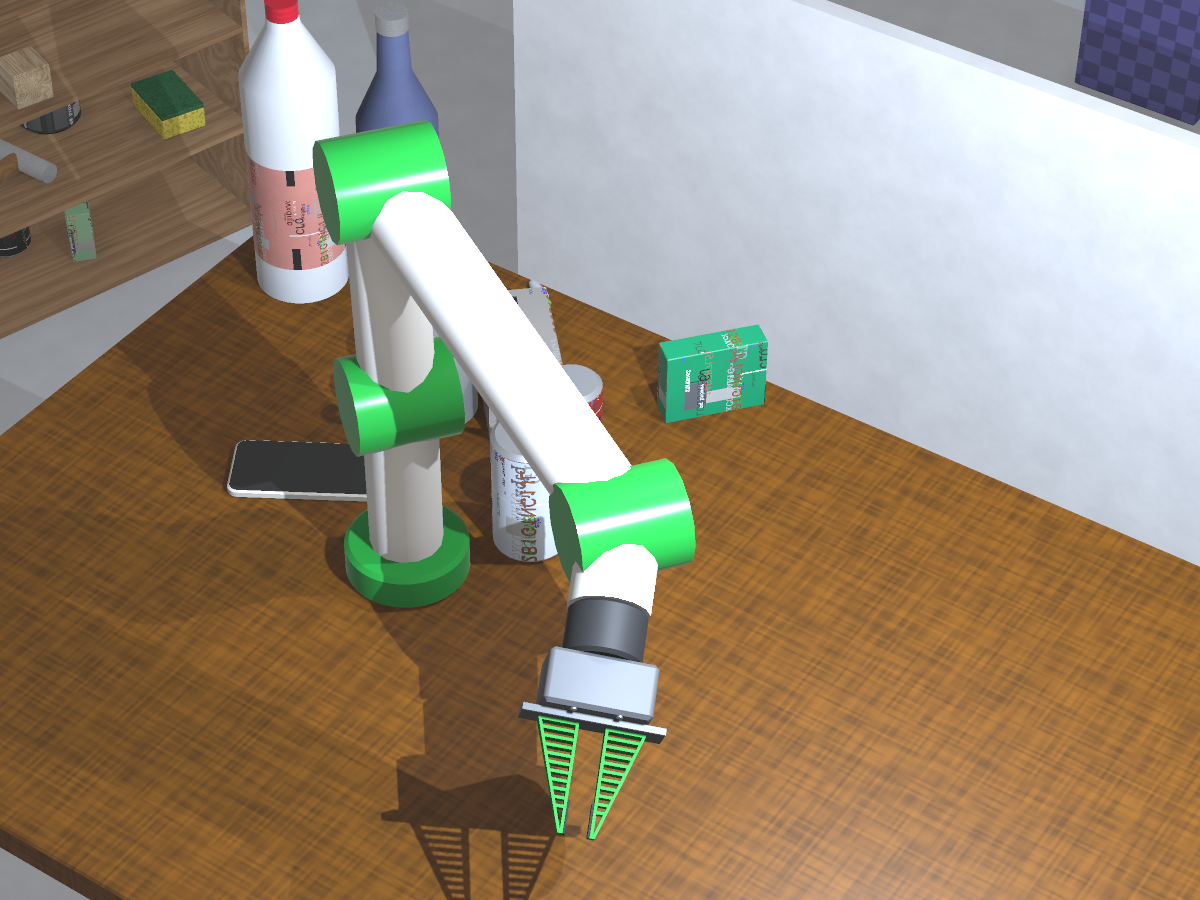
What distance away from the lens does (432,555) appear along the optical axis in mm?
2445

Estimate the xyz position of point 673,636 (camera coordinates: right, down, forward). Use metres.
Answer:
(0.061, 0.156, 2.424)

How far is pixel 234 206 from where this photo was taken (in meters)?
3.967

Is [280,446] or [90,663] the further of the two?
[280,446]

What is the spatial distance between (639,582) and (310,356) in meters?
0.672

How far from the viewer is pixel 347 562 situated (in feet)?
8.052

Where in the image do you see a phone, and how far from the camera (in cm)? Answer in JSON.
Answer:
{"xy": [297, 471], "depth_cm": 256.3}

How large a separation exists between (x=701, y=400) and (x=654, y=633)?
28.1 centimetres

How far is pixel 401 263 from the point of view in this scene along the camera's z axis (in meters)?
2.199

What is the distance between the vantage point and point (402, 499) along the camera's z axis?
2.391 metres

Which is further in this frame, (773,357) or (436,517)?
(773,357)

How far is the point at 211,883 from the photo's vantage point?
2223mm

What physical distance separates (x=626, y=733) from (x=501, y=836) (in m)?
0.210

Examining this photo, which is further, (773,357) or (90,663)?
(773,357)

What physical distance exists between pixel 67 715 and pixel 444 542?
346 mm

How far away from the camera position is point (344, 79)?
13.808ft

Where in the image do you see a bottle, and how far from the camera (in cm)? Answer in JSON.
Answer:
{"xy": [283, 157], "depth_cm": 264.0}

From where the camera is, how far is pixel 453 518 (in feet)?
8.134

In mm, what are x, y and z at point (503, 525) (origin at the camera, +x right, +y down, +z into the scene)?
(-82, 64, 2468)
